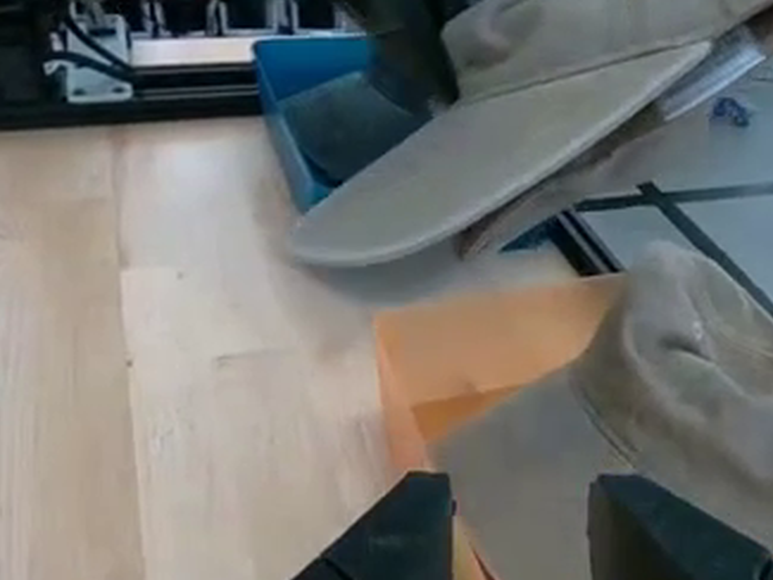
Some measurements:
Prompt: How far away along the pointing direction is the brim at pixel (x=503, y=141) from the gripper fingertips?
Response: Approximately 6.2 in

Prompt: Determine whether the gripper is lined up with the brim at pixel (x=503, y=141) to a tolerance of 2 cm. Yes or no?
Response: No

